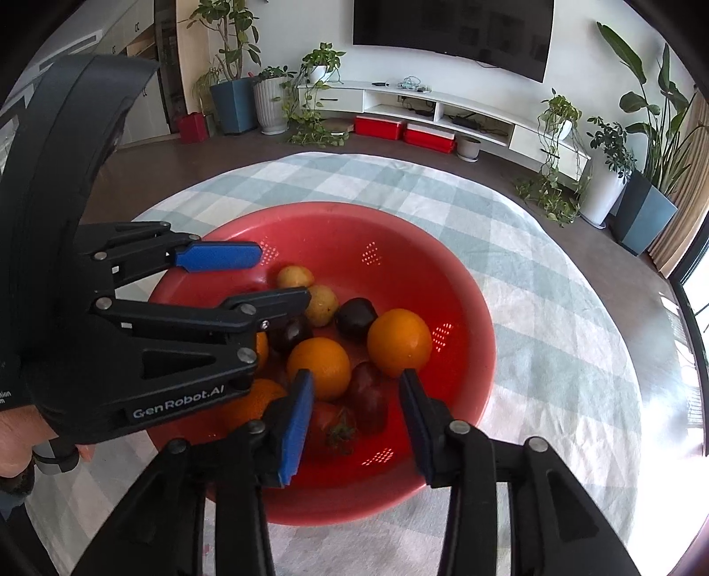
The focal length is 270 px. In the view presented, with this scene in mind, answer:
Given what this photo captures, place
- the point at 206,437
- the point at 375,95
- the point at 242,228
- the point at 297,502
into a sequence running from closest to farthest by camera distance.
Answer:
the point at 297,502
the point at 206,437
the point at 242,228
the point at 375,95

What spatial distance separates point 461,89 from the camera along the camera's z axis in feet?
4.385

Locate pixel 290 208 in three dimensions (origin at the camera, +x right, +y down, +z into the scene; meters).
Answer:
(-0.048, -0.074, 0.187)

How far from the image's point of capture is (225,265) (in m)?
0.157

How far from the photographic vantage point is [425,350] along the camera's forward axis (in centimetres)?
14.4

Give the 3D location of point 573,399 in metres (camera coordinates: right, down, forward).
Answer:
(0.171, 0.072, 0.153)

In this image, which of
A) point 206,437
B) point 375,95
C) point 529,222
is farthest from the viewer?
point 375,95

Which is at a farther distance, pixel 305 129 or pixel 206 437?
pixel 305 129

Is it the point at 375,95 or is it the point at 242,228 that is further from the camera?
the point at 375,95

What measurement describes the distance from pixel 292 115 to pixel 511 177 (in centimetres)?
164.0

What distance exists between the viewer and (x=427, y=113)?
149.7 cm

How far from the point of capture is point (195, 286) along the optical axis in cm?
15.5

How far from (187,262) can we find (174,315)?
2.54 inches

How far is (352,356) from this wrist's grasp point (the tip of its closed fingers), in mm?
43

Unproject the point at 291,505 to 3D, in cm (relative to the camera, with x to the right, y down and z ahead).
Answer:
(-2.3, 7.1, 7.6)

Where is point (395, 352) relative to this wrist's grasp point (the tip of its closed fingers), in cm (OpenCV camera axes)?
(2.0, -1.2, 1.5)

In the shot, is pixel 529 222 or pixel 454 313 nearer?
pixel 454 313

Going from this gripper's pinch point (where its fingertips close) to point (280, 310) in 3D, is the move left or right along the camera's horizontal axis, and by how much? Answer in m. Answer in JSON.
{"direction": "left", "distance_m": 0.038}

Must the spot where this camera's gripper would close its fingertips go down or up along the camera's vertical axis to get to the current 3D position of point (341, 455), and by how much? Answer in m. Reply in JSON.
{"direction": "down", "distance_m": 0.034}

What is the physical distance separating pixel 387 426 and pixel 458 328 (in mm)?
65

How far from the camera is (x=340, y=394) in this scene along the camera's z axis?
142 millimetres

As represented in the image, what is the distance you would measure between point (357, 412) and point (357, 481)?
4.9 centimetres

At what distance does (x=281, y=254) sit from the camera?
0.197 m

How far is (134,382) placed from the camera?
5.6 cm

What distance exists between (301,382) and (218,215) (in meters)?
0.258

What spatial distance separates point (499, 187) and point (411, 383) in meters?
1.693

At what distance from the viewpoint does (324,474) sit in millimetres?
103
